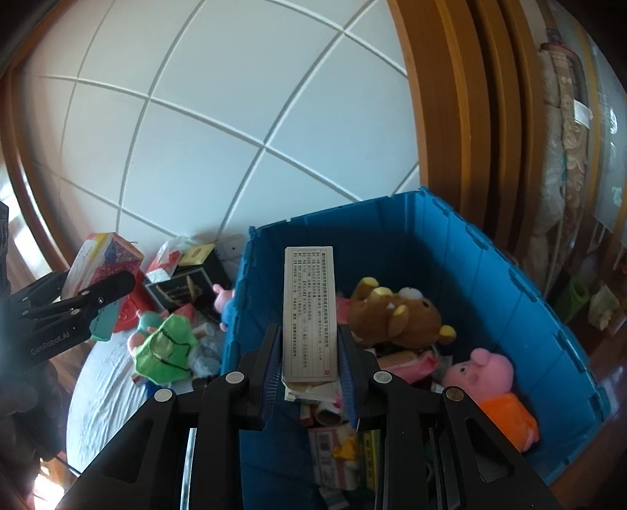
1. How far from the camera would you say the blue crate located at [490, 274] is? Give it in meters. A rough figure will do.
0.30
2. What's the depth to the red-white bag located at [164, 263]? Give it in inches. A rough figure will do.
26
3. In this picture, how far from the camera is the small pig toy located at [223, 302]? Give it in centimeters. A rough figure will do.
70
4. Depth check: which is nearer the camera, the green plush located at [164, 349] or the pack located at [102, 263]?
pack
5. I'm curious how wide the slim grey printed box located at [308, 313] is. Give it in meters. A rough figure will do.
0.03
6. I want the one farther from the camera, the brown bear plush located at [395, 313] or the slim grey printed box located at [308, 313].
brown bear plush
